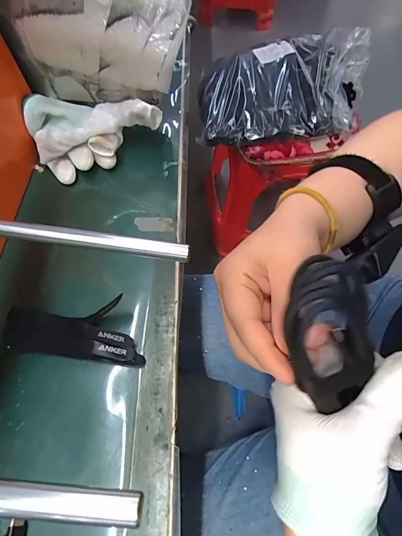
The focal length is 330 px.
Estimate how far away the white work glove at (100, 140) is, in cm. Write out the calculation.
Opposite edges: (23, 112), (162, 119)
Actual span ≈ 12.9 cm
Span in the image = √((162 − 23)² + (119 − 112)²) = 139 px
Depth = focal length × actual span / span in the image = 330 × 12.9 / 139 = 30.6 cm
